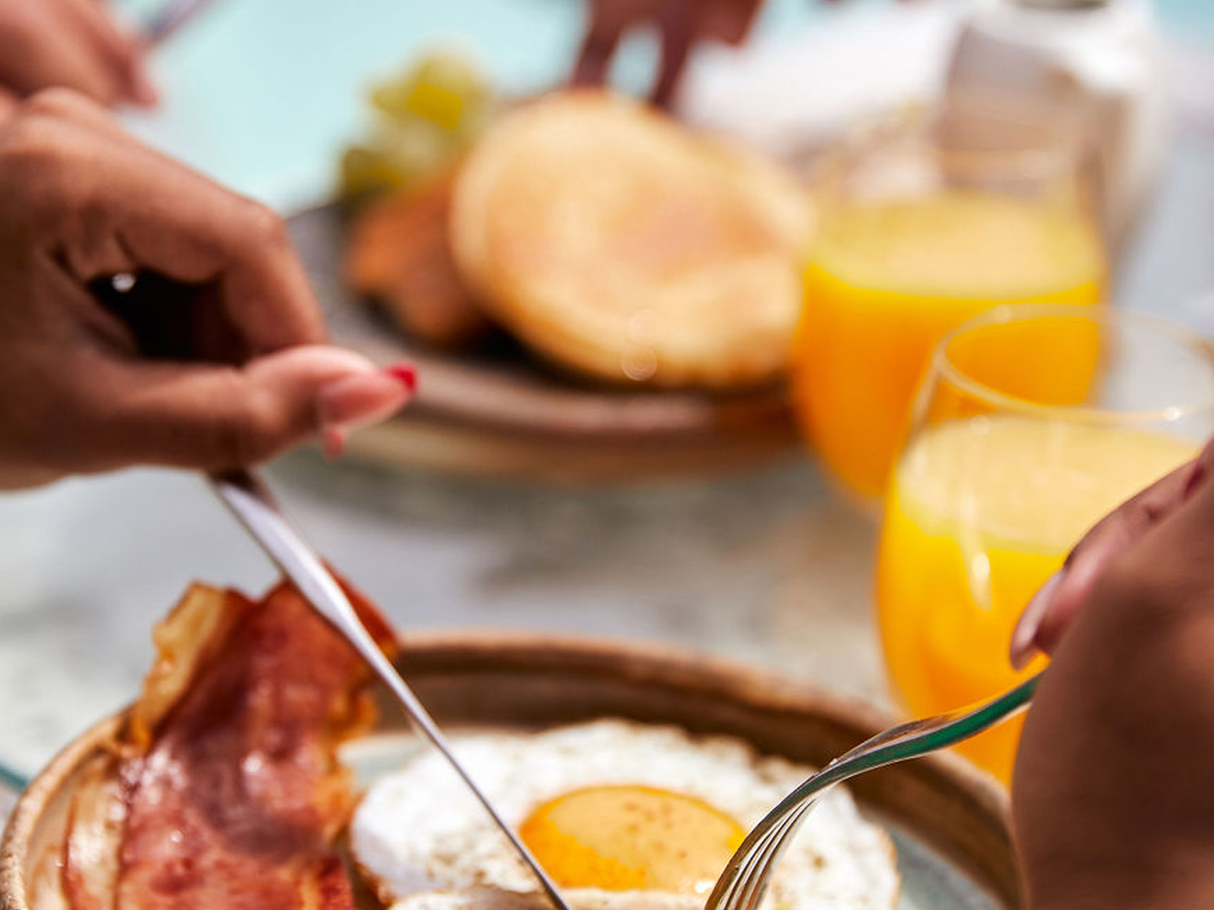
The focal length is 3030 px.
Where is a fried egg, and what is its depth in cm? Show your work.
Position in the image: (630, 825)
Opposite edges: (369, 796), (896, 860)
Apparent span = √((896 − 369)² + (860 − 796)²) = 531 px
Actual span ≈ 11.2 cm
Distance from the camera = focal length × actual span ÷ apparent span = 3030 × 11.2 ÷ 531 = 63.9 cm
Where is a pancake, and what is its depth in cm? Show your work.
Position in the image: (630, 244)
Opposite edges: (462, 172), (797, 309)
Apparent span = √((797 − 462)² + (309 − 172)²) = 362 px
Actual span ≈ 11.1 cm
Distance from the camera = focal length × actual span ÷ apparent span = 3030 × 11.1 ÷ 362 = 92.9 cm
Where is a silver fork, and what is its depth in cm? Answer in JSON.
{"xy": [790, 811], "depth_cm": 57.1}
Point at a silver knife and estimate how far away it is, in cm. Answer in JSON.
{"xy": [353, 631], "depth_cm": 65.5}
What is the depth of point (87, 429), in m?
0.67
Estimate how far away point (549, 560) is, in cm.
85.2
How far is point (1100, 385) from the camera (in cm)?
77.5
